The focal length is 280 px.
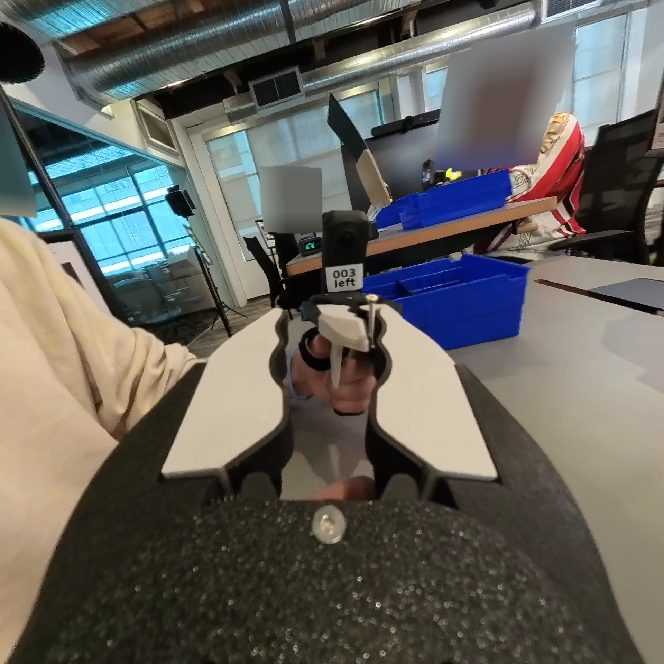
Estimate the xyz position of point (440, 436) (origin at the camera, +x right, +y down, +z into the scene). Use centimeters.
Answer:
(2.7, 2.6, 6.9)

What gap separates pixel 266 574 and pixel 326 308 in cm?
19.4

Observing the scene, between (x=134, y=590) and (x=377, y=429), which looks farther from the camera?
(x=377, y=429)

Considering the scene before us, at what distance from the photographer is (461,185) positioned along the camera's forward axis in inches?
32.47

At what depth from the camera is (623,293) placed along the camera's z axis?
46.2 cm

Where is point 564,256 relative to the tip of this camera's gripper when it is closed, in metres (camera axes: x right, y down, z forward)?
(0.605, -0.186, 0.580)

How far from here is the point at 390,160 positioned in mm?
3583

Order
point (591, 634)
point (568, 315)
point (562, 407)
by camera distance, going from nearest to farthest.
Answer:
point (591, 634), point (562, 407), point (568, 315)

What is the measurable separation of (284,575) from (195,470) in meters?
0.03

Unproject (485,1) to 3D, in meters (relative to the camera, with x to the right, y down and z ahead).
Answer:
(1.896, -4.088, 3.443)

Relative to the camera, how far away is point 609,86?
4106mm

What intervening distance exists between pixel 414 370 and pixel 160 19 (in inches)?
168.09

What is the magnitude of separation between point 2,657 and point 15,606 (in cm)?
3.0

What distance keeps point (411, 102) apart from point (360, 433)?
5260 mm

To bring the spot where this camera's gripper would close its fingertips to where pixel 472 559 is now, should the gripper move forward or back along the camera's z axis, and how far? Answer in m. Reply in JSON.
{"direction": "back", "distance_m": 0.098}

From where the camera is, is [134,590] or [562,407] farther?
[562,407]

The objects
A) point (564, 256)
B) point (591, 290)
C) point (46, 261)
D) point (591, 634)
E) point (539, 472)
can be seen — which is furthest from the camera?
point (564, 256)

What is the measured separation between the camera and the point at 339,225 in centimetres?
26.8

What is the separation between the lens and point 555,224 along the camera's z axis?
1.08 m

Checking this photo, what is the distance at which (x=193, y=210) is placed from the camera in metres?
3.52

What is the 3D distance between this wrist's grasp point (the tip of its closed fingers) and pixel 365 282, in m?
0.46

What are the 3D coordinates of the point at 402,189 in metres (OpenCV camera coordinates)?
(0.931, -1.887, 3.685)

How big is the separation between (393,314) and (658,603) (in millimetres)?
205

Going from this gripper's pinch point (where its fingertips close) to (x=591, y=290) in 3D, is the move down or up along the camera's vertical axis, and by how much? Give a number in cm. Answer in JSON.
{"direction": "up", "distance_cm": 6.6}

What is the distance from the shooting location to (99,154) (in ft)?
11.84

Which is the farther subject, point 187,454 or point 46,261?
point 46,261

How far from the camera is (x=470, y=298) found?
0.39 meters
